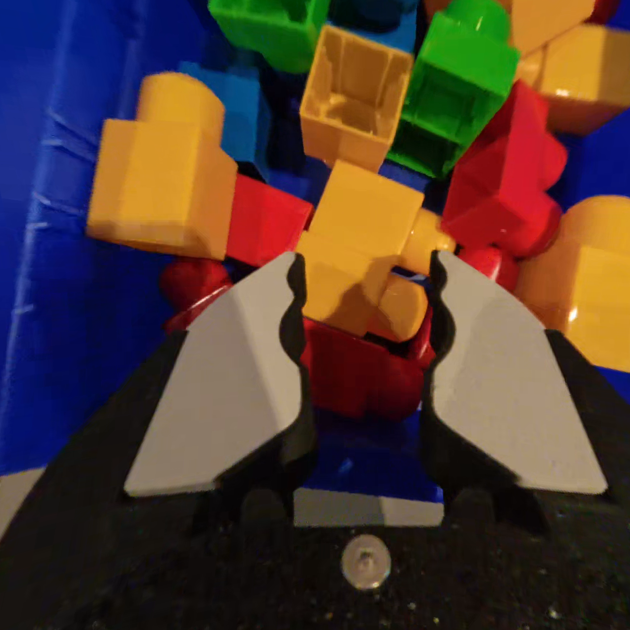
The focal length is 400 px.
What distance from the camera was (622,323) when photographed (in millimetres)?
118

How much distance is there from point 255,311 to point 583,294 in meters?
0.104

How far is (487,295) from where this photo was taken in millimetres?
101

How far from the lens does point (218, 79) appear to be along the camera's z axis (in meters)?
0.162

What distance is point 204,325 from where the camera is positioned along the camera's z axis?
9.9 cm

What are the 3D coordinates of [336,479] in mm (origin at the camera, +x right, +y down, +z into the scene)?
(9, 58, 147)

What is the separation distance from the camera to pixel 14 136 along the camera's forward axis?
11.3cm

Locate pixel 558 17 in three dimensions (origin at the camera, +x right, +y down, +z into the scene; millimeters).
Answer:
(93, -114, 134)

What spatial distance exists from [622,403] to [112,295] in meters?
0.158

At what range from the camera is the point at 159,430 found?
7.6cm

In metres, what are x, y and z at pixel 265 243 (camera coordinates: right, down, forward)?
(-0.019, -0.030, 0.165)

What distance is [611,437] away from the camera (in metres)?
0.065

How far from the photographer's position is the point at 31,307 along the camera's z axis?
12.8 centimetres

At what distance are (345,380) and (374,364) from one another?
0.013 meters

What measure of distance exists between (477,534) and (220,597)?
1.28 inches

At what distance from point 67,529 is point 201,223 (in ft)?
0.329

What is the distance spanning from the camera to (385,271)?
0.523ft

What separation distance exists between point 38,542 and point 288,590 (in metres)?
0.036
